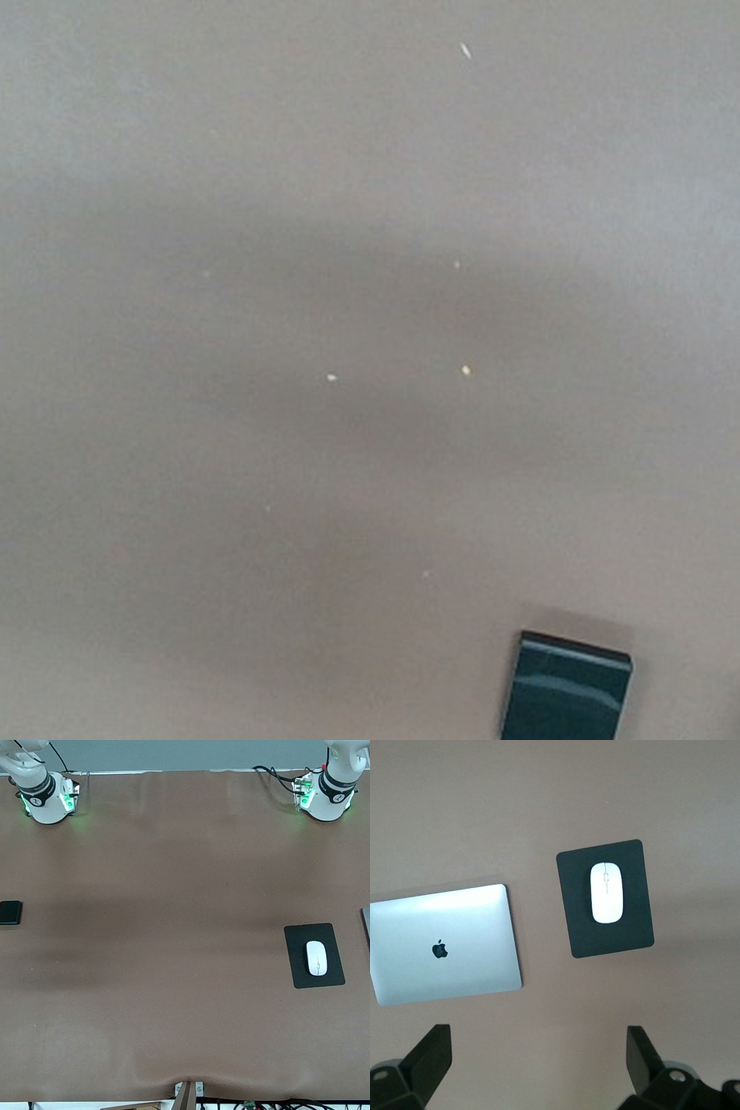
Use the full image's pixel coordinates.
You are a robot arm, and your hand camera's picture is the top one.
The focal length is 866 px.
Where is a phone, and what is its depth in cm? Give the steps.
Pixel: (565, 701)
Endpoints: (507, 692), (618, 717)
Size in pixels = √((618 - 507)² + (717 - 692)²) = 114 px
Real size ≈ 7.2 cm
Distance from the camera = focal length · real size / size in pixels = 866 · 7.2 / 114 = 54.7 cm
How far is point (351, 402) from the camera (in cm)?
53.1
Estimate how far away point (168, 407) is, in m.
0.55
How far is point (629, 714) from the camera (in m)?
0.56
